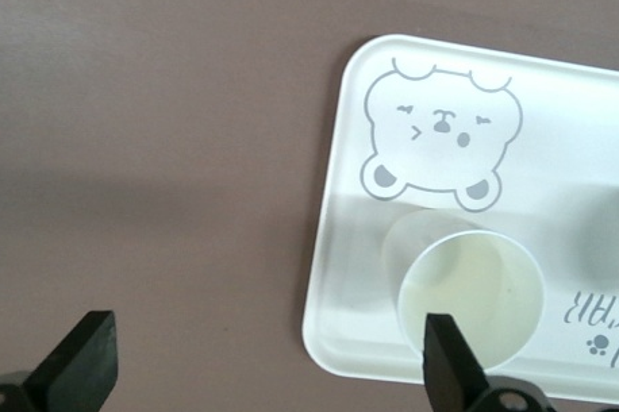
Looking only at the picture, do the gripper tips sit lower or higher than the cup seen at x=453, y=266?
Lower.
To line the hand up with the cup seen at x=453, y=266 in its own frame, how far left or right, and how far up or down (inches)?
Right by 4.3 inches / down by 1.4 inches.
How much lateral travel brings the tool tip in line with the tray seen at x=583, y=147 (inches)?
Right by 7.7 inches.
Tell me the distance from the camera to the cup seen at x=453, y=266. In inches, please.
About 13.5 inches.
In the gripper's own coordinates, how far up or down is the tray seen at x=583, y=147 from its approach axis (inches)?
Up by 1.7 inches.
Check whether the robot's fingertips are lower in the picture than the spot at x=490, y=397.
No.
